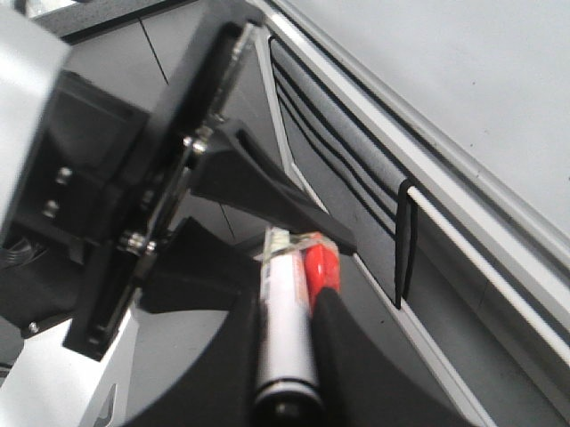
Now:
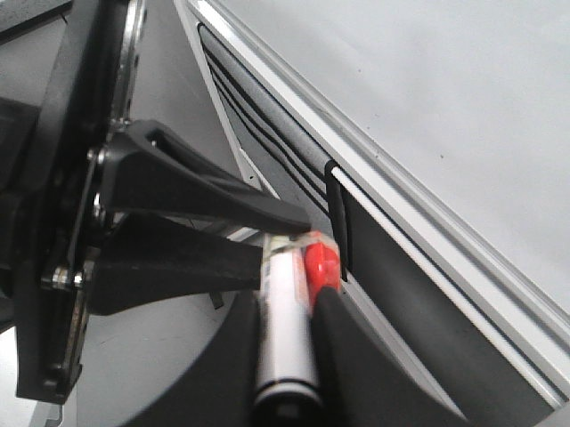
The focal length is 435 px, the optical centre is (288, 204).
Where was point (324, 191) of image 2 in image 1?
[394, 212]
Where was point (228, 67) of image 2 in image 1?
[299, 80]
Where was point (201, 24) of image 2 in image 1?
[274, 37]
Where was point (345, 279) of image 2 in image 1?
[398, 306]
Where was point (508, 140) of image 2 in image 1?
out of view
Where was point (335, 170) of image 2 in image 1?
[411, 189]
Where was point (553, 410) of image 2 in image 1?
out of view
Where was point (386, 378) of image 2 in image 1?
on the gripper
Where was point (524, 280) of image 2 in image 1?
out of view
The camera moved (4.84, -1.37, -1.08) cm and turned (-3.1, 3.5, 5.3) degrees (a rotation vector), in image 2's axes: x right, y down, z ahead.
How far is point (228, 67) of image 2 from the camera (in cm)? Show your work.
In image 1: (299, 80)
Lens distortion: small
Corrected for the turn = (299, 80) rotated by (3.1, -3.5, -5.3) degrees = (260, 55)
Disparity in x = 260 − 228 = 32 px
Pixels from centre = 260 − 288 = -28 px
Depth = (focal length × move right − pixels from centre × move ahead) ÷ disparity = (435 × 4.84 − (-28) × (-1.08)) ÷ 32 = (2105.4 − 30.24) ÷ 32 = 2075.16 ÷ 32 = 64.8 cm
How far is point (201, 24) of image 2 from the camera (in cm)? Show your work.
In image 1: (274, 37)
Lens distortion: small
Corrected for the turn = (274, 37) rotated by (3.1, -3.5, -5.3) degrees = (230, 12)
Disparity in x = 230 − 201 = 29 px
Pixels from centre = 230 − 288 = -58 px
Depth = (focal length × move right − pixels from centre × move ahead) ÷ disparity = (435 × 4.84 − (-58) × (-1.08)) ÷ 29 = (2105.4 − 62.64) ÷ 29 = 2042.76 ÷ 29 = 70.4 cm
